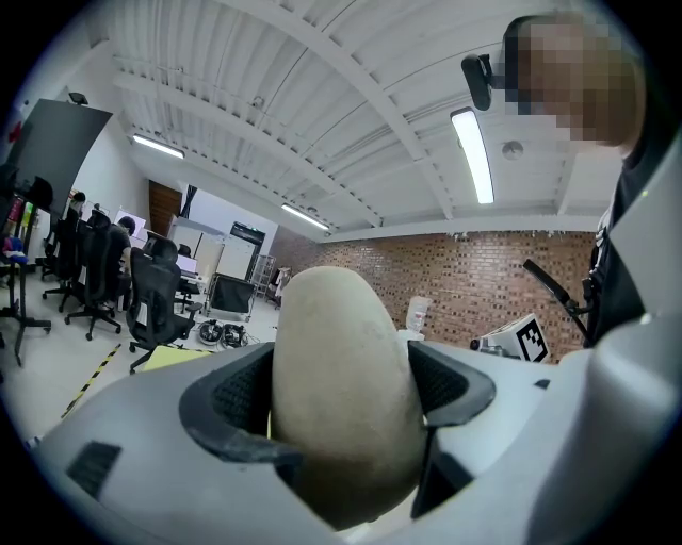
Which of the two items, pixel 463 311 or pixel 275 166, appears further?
pixel 275 166

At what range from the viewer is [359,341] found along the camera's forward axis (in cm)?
8.9

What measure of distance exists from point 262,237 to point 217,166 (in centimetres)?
496.2

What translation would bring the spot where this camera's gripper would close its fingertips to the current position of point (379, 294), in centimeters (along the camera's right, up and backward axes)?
(71.7, -46.5, -279.1)

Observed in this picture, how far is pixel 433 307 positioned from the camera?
2133 mm

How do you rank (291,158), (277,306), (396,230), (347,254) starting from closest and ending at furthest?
1. (291,158)
2. (396,230)
3. (347,254)
4. (277,306)

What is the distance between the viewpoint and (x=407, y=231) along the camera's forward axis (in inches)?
110.62

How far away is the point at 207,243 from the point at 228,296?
217.9cm

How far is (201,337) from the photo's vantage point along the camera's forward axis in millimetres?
1564

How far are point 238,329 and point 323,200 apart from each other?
8.819ft

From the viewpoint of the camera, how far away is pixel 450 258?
2.142 m

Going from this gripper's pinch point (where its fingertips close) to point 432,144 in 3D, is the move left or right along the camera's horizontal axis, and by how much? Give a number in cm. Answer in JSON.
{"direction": "right", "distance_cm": 100.5}

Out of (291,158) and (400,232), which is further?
(400,232)

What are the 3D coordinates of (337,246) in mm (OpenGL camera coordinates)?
(-94, 544, -4309)

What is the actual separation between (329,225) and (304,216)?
140.9 centimetres

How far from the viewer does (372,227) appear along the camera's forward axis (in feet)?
11.919

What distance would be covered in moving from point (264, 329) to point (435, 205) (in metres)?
3.859

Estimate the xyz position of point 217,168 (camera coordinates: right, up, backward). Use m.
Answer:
(-2.552, 2.038, -2.548)

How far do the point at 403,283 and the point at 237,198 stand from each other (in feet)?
13.390

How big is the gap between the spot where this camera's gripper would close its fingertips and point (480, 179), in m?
1.922

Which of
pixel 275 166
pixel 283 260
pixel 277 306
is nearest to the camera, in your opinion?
pixel 275 166

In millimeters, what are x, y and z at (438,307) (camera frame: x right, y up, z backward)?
(1413, -590, -2079)

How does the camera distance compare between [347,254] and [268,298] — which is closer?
[347,254]

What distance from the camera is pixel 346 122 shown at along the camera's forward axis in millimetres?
1437

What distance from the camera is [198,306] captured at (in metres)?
1.159

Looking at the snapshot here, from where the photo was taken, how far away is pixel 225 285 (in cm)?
258.2

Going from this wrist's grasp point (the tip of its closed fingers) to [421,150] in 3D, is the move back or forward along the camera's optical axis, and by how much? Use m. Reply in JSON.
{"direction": "forward", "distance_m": 1.334}
